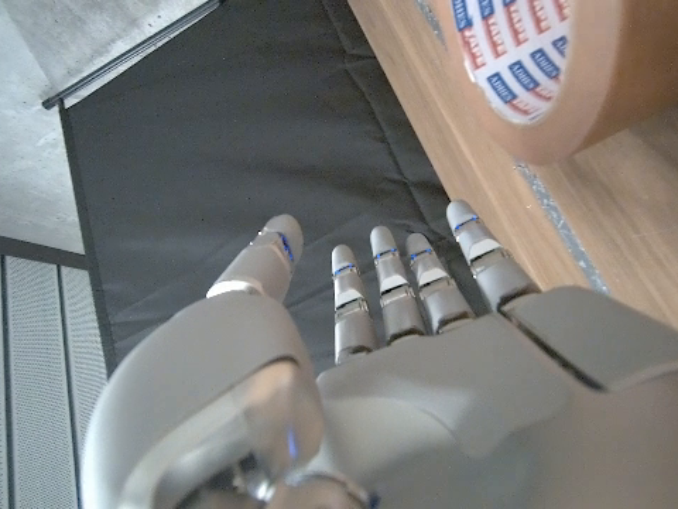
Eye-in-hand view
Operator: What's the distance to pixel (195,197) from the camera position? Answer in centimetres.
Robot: about 74.4 centimetres
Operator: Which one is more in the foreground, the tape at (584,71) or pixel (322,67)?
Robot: the tape at (584,71)
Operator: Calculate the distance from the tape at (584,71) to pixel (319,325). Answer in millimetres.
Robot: about 546 millimetres
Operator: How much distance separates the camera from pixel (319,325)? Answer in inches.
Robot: about 23.4 inches
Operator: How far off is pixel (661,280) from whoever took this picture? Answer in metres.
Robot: about 0.159 metres
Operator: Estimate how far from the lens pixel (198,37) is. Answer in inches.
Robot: about 33.3 inches
